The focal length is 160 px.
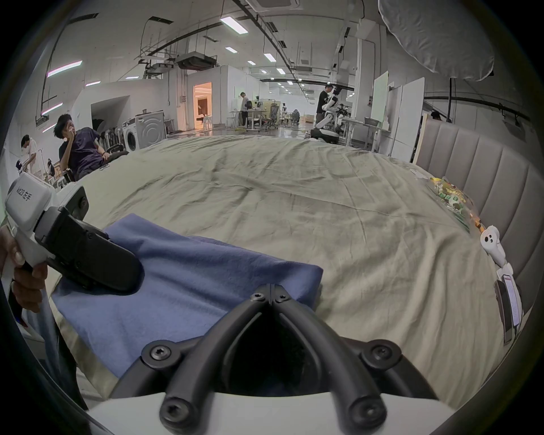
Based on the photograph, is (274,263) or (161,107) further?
(161,107)

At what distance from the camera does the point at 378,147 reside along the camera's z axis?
3.324 metres

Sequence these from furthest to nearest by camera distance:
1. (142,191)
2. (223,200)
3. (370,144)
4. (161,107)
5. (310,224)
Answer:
(161,107) > (370,144) > (142,191) > (223,200) > (310,224)

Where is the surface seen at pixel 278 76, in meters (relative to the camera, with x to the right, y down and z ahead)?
(0.290, -6.203, 5.243)

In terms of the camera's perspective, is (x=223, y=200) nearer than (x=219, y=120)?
Yes

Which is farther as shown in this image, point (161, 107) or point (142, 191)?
point (161, 107)

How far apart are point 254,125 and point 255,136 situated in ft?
17.979

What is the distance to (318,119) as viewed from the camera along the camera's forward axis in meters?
3.682

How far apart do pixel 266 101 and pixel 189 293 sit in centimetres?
704.4

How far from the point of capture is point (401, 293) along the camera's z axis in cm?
13.1

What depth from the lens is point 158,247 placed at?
0.154m

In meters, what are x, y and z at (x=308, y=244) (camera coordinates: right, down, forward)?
(0.045, 0.033, 0.193)

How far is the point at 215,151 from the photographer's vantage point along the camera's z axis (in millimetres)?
550

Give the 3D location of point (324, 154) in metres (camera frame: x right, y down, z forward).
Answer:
(0.207, -0.249, 0.583)

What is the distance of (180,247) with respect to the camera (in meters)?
0.152

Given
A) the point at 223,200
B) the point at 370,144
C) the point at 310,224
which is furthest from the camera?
the point at 370,144

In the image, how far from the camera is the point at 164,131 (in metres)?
2.100

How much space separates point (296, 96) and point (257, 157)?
7245mm

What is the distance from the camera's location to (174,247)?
0.152m

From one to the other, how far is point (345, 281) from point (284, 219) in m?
0.118

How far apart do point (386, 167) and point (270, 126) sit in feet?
19.558

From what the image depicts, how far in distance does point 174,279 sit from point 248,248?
90mm

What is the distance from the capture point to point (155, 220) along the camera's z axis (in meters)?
0.212
